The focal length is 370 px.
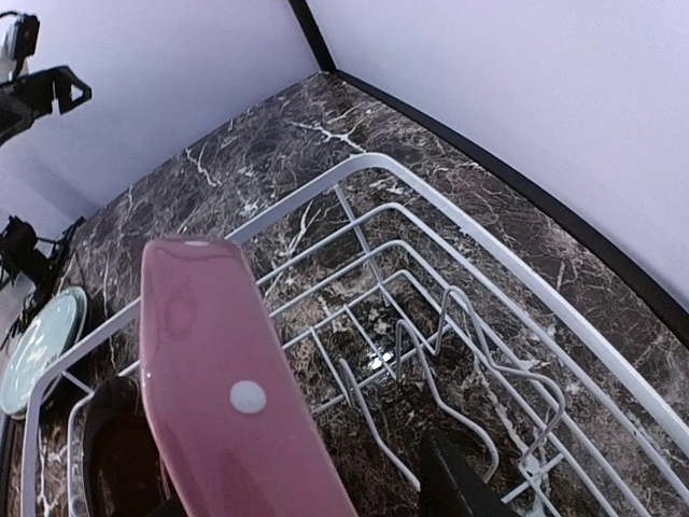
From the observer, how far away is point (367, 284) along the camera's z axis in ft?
1.00

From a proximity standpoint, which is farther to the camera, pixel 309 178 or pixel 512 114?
pixel 309 178

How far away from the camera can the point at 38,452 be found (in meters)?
0.32

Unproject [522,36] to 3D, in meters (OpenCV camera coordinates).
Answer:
(0.148, -0.176, 0.227)

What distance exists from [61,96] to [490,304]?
1.780 ft

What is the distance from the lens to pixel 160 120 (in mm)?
729

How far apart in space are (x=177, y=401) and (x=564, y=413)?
0.21m

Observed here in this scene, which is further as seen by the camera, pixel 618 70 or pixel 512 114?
pixel 512 114

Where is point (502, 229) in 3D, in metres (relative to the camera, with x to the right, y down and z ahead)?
(0.140, -0.025, 0.287)

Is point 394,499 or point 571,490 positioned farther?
point 394,499

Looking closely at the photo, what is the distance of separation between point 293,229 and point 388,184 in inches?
4.41

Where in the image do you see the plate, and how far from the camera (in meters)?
[222, 376], 0.061 meters

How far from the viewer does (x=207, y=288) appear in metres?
0.08

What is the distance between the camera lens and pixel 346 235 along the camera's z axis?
0.35 metres

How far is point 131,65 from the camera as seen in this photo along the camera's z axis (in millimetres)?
634

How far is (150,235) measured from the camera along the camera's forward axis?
53.7 centimetres

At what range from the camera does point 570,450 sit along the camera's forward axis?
163mm

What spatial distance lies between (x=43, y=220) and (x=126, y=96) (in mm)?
396
